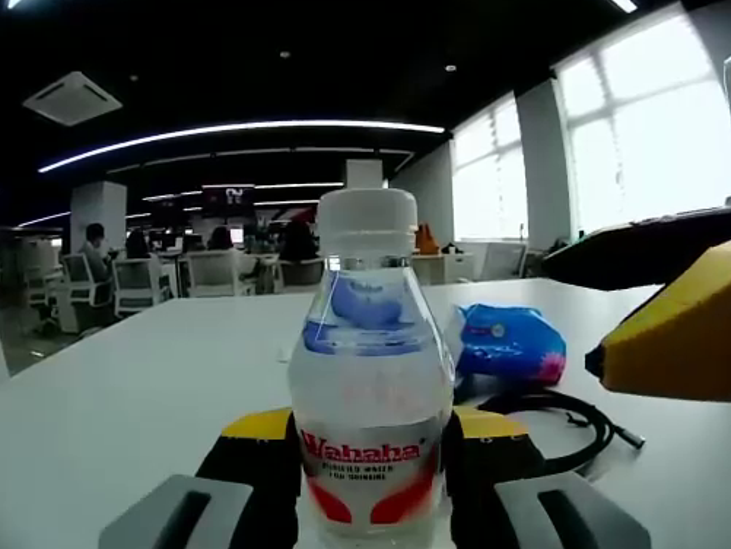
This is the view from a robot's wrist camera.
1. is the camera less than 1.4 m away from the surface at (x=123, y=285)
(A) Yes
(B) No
(B) No
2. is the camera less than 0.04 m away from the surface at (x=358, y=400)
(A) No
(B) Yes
(A) No
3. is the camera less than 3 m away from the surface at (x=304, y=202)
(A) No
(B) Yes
(A) No
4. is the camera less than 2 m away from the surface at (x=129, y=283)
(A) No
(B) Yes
(A) No
